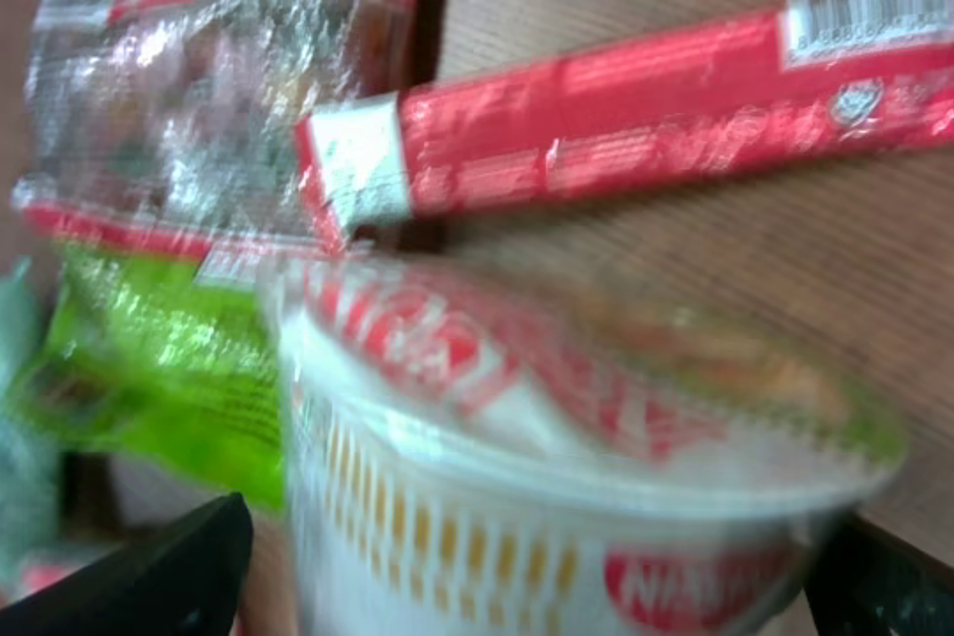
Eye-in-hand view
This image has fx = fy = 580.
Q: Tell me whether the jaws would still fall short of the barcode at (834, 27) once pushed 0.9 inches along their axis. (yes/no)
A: yes
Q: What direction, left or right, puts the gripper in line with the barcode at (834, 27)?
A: right
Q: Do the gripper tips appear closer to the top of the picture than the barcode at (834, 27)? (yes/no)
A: no
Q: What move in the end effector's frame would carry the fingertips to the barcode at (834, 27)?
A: 2.4 inches right; 3.0 inches up; 2.1 inches forward
